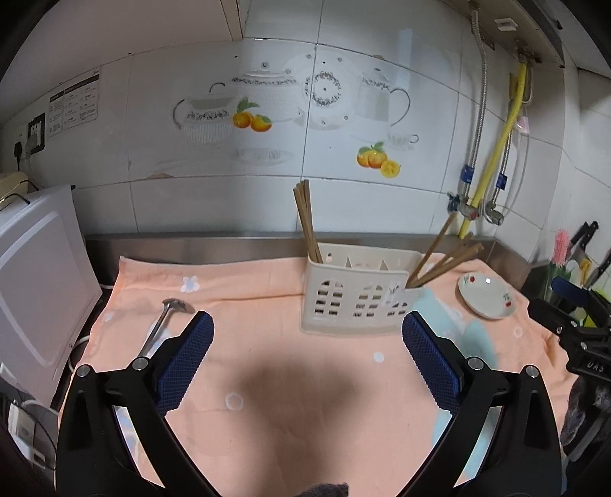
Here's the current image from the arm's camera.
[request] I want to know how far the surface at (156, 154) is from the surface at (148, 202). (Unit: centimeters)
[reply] Around 9.4 centimeters.
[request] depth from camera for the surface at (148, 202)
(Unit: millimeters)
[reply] Close to 367 millimeters.
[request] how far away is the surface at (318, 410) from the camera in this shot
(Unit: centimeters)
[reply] Somewhere near 26.0 centimeters.
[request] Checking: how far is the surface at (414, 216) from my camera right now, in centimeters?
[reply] About 50.0 centimeters from the camera.
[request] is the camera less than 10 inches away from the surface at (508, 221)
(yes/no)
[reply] no
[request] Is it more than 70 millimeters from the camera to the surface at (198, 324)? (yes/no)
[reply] yes
